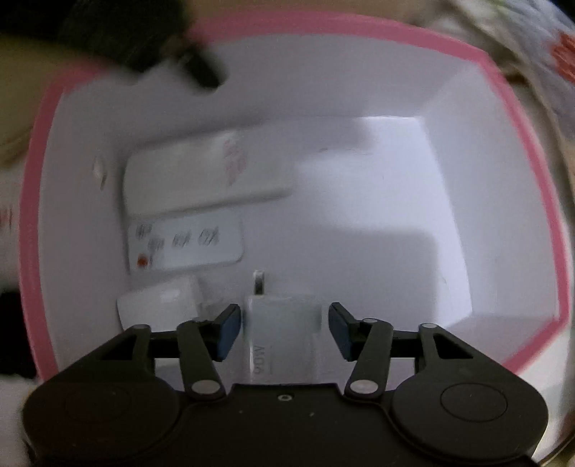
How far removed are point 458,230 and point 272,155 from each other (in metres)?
0.169

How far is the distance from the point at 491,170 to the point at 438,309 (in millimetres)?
121

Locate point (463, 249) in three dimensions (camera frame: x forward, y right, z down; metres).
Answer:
(0.195, 0.156, 0.000)

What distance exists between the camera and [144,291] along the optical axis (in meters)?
0.163

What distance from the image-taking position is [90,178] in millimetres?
138

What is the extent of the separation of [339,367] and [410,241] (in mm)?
114

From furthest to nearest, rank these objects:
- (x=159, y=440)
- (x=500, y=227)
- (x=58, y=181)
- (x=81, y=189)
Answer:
(x=500, y=227), (x=81, y=189), (x=58, y=181), (x=159, y=440)

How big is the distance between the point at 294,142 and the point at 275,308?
133 millimetres

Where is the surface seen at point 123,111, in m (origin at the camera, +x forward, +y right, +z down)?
(0.129, -0.099, -0.086)

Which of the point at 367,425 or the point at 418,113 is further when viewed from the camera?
the point at 418,113

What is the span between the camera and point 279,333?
0.129m

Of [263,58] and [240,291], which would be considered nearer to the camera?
[263,58]

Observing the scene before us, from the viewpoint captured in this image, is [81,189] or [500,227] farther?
[500,227]

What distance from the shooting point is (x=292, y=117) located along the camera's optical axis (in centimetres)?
18.9

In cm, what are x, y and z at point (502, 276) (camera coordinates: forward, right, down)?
(15.3, 16.7, 2.0)

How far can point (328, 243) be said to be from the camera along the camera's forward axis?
19.7 cm

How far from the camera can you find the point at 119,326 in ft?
0.505

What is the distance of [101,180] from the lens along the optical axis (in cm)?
15.2

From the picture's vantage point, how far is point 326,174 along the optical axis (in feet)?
0.666

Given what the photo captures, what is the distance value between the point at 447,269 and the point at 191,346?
21.2 cm

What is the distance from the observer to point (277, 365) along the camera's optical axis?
0.411 ft

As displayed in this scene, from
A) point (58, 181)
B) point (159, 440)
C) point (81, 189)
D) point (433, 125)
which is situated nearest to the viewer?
point (159, 440)
